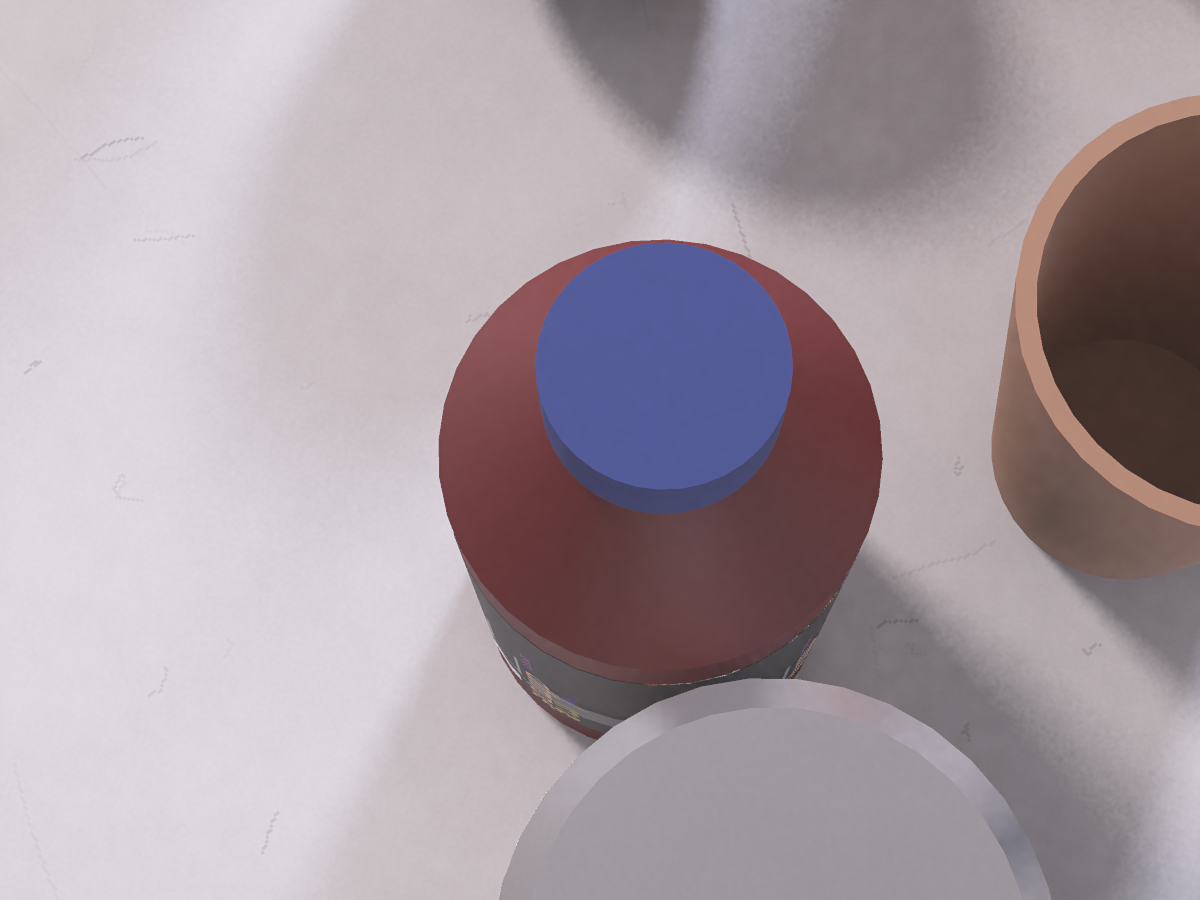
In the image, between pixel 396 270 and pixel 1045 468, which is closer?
pixel 1045 468

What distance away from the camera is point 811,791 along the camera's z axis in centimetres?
25.6

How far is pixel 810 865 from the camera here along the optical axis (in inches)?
10.00

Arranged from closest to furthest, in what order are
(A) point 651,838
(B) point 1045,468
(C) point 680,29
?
(A) point 651,838
(B) point 1045,468
(C) point 680,29

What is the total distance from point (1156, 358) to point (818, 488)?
5.18 inches

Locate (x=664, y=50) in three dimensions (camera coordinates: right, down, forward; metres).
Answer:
(0.012, -0.074, 0.411)

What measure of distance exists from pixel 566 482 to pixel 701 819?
0.045 meters

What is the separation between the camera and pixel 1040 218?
1.028ft

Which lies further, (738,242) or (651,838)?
(738,242)

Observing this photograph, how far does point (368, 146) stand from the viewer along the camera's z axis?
407mm

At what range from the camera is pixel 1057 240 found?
32.7 centimetres

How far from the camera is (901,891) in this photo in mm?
253

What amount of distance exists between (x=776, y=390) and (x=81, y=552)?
176 millimetres

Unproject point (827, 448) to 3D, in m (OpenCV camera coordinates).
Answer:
(0.029, 0.000, 0.283)

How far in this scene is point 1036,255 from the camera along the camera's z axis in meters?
0.312

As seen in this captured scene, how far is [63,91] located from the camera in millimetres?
411

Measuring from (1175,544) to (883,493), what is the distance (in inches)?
2.90

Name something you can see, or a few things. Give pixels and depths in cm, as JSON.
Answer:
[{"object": "bottle", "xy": [657, 476], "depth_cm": 25.4}]
